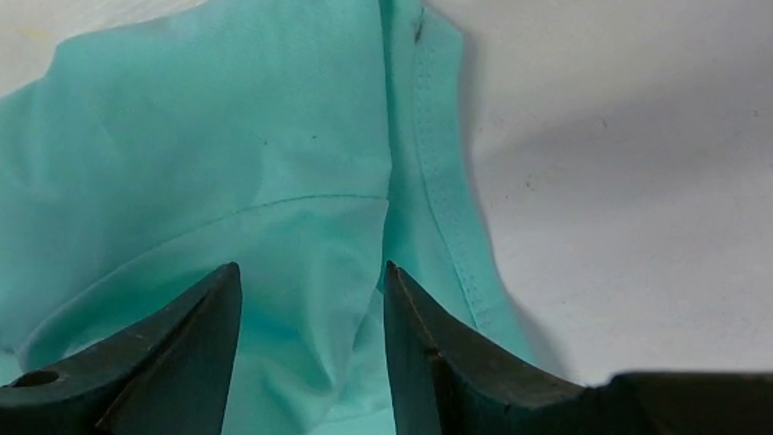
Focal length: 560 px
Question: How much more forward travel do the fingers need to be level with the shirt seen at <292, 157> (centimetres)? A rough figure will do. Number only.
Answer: 6

